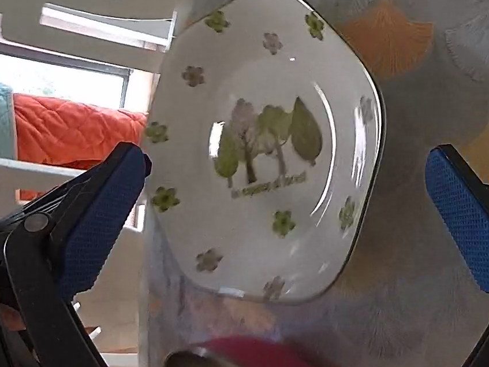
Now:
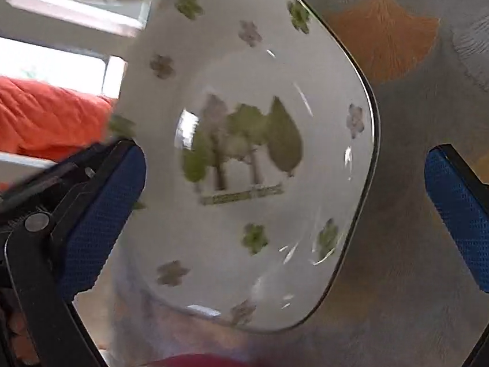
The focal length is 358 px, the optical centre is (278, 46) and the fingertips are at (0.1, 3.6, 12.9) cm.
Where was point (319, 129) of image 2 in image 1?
[336, 122]
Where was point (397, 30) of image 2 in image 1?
[398, 34]
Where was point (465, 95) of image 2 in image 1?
[458, 86]
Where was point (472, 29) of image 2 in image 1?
[462, 29]
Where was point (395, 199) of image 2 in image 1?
[403, 178]
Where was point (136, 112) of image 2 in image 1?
[169, 119]
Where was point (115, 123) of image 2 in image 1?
[153, 130]
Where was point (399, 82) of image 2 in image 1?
[402, 78]
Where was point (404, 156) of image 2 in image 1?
[409, 140]
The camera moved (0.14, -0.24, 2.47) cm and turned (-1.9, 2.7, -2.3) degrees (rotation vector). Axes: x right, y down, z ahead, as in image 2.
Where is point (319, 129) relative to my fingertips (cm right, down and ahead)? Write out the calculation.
In image 1: (336, 122)
Lens distortion: small
Corrected for the turn = (336, 122) rotated by (1.9, -2.7, 2.3) degrees = (316, 111)
Shift in y = 111 - 129 = -18 px
Pixels from centre = 111 - 46 = 65 px
Depth = (focal length · move down - pixels from centre · move ahead) / shift = (358 · (-0.24) - 65 · 2.47) / (-18) = (-85.92 - 160.55) / (-18) = -246.47 / (-18) = 13.7 cm
Right of the camera = (x - centre x) · depth / focal length = (319 - 278) · 13.7 / 358 = 1.6 cm
Down from the camera = (y - centre y) · depth / focal length = (129 - 46) · 13.7 / 358 = 3.2 cm
From the fingertips = (right, down, depth) - fingertips = (1.6, 3.2, 13.7) - (0.1, 3.6, 12.9) = (1.5, -0.4, 0.8) cm
Between the fingers? maybe
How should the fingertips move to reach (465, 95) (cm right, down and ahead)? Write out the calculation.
In image 1: (458, 86)
Lens distortion: large, but it has little effect on this depth
Corrected for the turn = (458, 86) rotated by (1.9, -2.7, 2.3) degrees = (435, 80)
Shift in x = 435 - 465 = -30 px
Pixels from centre = 435 - 278 = 157 px
Depth = (focal length · move right - pixels from centre · move ahead) / shift = (358 · 0.14 - 157 · 2.47) / (-30) = (50.12 - 387.79) / (-30) = -337.67 / (-30) = 11.3 cm
Right of the camera ≈ 6.6 cm
Down from the camera ≈ 1.7 cm
From the fingertips = (right, down, depth) - fingertips = (6.6, 1.7, 11.3) - (0.1, 3.6, 12.9) = (6.5, -1.9, -1.6) cm
Between the fingers? no
